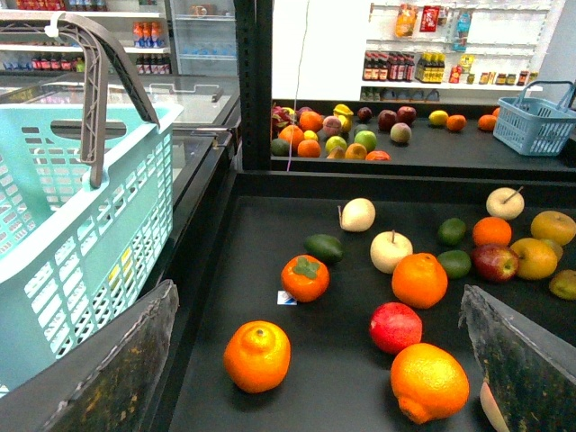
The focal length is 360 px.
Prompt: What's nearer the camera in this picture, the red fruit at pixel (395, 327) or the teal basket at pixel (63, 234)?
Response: Of the red fruit at pixel (395, 327) and the teal basket at pixel (63, 234), the lower depth value goes to the teal basket.

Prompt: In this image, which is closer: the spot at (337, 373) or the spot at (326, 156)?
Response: When the spot at (337, 373) and the spot at (326, 156) are compared by distance to the camera, the closer is the spot at (337, 373).

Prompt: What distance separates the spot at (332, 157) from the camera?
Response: The camera is separated from the spot at (332, 157) by 116.4 centimeters.

